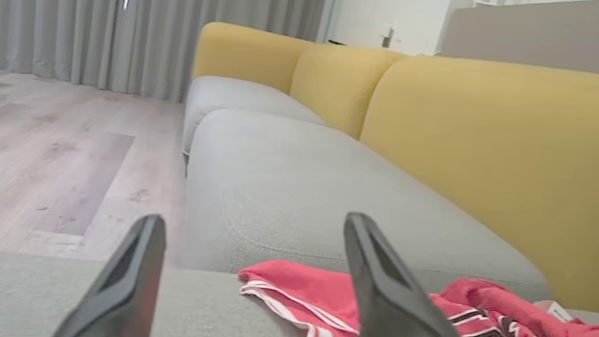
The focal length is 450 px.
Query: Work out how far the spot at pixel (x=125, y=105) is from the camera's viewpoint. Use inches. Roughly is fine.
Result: about 118 inches
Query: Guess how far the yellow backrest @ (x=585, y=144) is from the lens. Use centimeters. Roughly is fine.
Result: about 83 centimeters
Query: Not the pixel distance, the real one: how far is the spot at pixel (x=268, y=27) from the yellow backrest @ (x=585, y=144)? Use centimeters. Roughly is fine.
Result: about 305 centimeters
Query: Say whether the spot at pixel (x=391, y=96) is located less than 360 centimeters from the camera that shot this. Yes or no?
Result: yes
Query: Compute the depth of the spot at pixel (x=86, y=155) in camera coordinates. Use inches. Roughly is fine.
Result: about 72 inches
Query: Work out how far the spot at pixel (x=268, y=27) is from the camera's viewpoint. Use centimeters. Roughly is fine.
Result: about 359 centimeters
